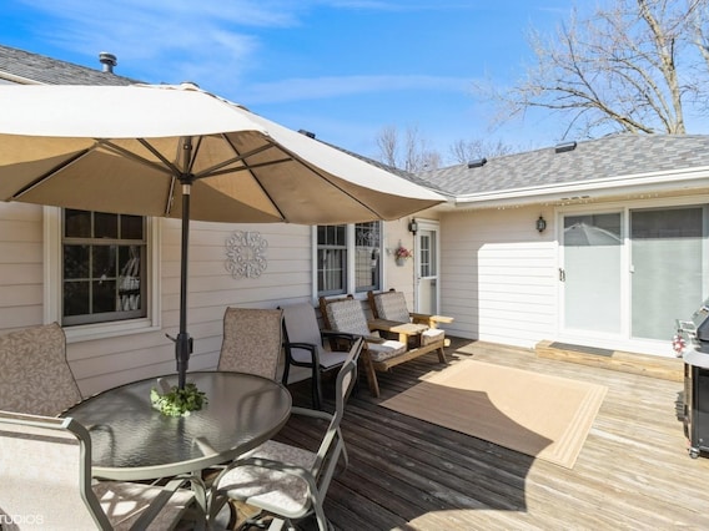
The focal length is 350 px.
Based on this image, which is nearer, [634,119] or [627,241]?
[627,241]

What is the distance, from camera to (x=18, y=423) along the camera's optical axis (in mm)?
1035

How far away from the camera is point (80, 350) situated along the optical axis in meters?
2.90

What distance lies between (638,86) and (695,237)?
8094mm

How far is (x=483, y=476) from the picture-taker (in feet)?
9.00

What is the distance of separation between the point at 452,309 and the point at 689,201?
13.4 ft

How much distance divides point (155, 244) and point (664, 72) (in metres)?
13.7

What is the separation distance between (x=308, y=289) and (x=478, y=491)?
321 cm

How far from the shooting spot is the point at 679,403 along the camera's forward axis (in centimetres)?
414

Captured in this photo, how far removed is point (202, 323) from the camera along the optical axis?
12.5 ft

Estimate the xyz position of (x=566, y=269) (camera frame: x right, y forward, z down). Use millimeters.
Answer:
(3696, 6378, 75)

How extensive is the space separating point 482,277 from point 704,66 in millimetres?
8926

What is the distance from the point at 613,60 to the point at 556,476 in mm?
11964

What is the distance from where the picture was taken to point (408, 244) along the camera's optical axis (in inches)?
278

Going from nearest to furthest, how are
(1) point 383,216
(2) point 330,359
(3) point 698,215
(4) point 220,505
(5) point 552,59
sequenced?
1. (4) point 220,505
2. (1) point 383,216
3. (2) point 330,359
4. (3) point 698,215
5. (5) point 552,59

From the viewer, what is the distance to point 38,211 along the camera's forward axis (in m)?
2.70

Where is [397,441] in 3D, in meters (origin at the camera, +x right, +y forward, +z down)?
(0.38, 3.23, 1.60)

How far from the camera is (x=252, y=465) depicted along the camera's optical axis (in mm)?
1740

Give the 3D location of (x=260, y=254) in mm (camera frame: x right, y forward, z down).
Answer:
(-1190, 4385, -134)

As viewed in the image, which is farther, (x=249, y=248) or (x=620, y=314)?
(x=620, y=314)

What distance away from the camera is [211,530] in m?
1.90

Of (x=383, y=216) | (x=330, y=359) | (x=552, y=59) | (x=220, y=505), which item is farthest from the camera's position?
(x=552, y=59)
